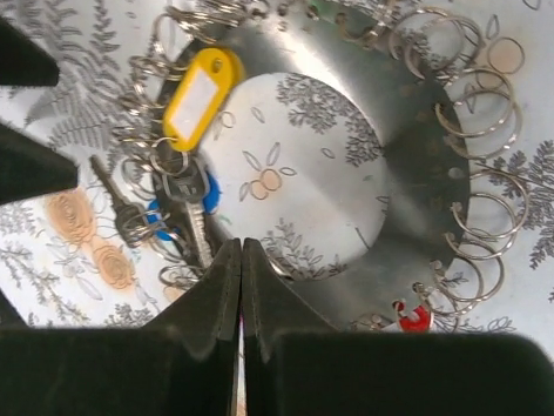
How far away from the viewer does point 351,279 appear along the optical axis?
7.65 inches

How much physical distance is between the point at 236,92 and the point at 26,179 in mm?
87

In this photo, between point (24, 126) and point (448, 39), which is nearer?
point (448, 39)

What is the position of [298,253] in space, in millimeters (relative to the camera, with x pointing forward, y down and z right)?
(201, 19, 9)

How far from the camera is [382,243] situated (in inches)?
7.22

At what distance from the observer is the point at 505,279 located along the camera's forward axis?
6.62 inches

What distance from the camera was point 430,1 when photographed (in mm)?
148

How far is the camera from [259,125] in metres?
0.189

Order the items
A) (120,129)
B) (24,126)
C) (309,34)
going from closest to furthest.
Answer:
(309,34) → (120,129) → (24,126)

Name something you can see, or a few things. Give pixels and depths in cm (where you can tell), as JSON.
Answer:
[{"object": "red tag", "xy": [411, 316], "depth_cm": 18.8}, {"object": "keyring", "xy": [423, 174]}, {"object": "yellow-tagged key", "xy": [195, 96], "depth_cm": 19.2}]

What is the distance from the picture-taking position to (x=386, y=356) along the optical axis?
0.109ft

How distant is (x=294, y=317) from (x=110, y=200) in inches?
7.22

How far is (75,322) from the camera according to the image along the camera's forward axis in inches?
11.49

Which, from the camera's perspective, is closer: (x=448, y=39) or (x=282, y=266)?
(x=448, y=39)

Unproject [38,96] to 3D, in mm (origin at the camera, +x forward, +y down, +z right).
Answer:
(241, -61, -131)

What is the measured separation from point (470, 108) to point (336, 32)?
53 mm

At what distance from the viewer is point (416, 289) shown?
0.602 ft
